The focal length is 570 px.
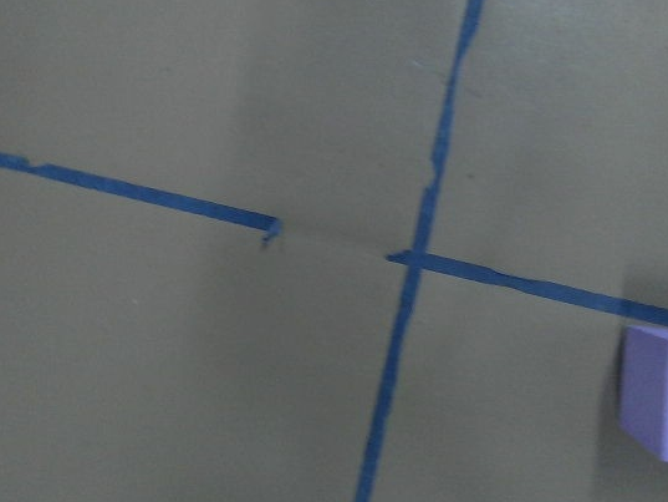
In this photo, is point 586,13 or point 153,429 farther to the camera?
point 153,429

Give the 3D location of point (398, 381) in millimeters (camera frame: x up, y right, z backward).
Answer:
(-81, 40, -356)

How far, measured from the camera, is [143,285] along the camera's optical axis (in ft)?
1.23

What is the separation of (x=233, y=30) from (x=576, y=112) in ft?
0.72

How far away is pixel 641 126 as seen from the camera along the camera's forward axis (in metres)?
0.34

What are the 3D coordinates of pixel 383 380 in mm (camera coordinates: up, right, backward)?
(-80, 31, -357)

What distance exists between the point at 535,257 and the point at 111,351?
0.906ft

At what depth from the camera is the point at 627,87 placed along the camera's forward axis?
0.34m

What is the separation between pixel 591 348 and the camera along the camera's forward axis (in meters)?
0.34

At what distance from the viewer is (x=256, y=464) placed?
0.36 meters

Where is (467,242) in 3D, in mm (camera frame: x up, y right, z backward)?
(5, 82, -352)

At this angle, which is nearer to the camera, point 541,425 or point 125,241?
point 541,425

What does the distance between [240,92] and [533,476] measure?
298 mm

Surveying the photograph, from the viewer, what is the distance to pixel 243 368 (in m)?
0.37

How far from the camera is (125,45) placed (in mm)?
377

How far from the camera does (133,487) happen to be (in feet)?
1.23

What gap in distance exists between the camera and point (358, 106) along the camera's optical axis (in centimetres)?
35.9

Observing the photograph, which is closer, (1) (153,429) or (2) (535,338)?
(2) (535,338)

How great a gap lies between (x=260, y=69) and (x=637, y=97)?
231 millimetres

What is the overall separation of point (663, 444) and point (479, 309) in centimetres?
11.7

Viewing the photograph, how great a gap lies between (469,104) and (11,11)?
1.021 ft
